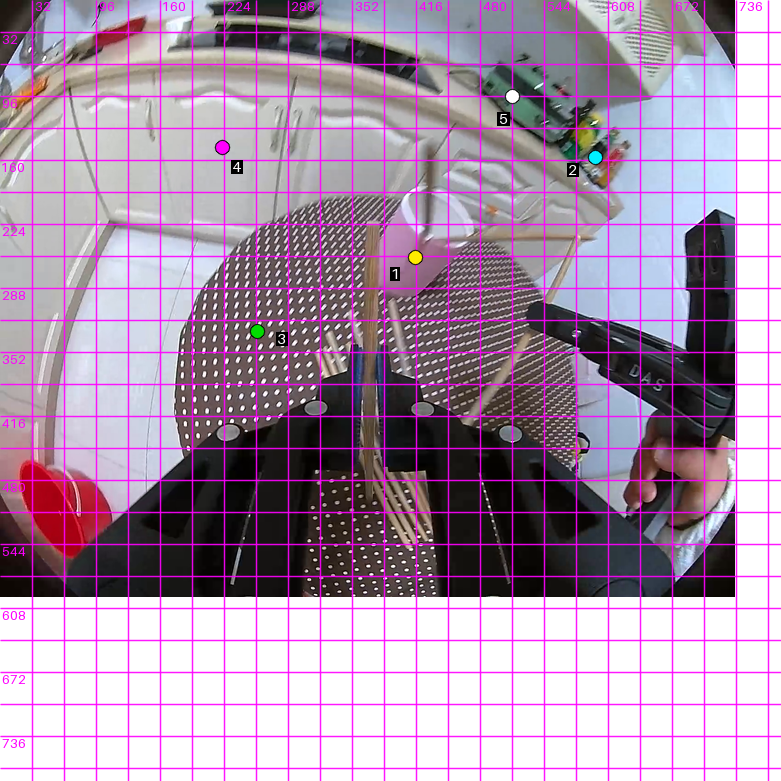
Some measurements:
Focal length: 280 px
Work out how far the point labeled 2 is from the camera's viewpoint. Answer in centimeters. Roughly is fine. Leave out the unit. 75
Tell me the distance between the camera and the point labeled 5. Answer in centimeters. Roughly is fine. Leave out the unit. 66
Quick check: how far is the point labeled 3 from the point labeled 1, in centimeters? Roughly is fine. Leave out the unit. 17
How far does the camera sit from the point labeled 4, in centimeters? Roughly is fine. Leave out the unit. 65
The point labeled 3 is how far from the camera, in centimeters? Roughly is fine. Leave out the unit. 26
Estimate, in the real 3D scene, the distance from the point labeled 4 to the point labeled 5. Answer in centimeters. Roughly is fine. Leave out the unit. 89
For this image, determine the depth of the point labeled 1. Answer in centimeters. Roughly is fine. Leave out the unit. 28
